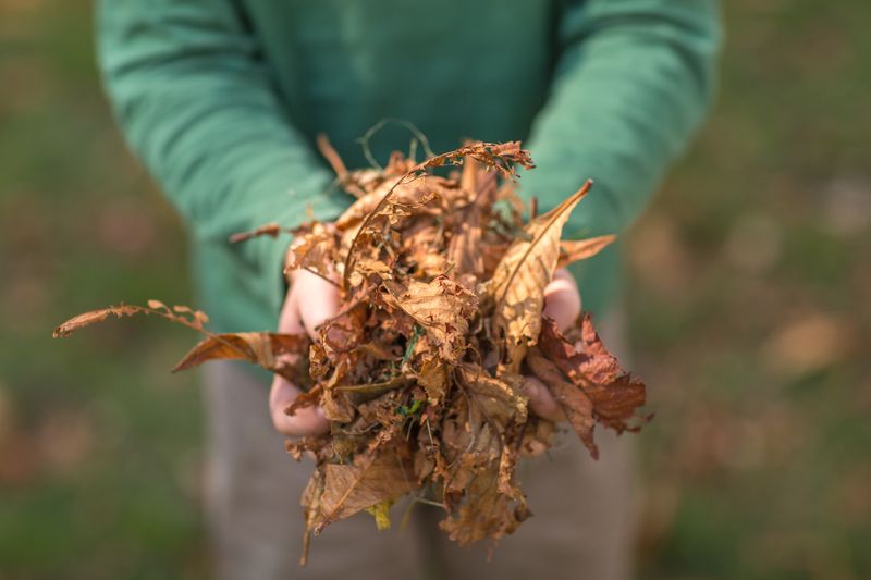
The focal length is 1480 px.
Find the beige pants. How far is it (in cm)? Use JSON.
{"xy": [414, 552], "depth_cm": 111.2}
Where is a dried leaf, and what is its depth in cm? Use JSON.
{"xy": [529, 280], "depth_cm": 77.9}
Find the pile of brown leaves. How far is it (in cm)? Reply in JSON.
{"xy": [430, 341], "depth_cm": 75.1}
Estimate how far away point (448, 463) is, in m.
0.766
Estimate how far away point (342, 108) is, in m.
1.020
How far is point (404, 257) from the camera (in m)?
0.803
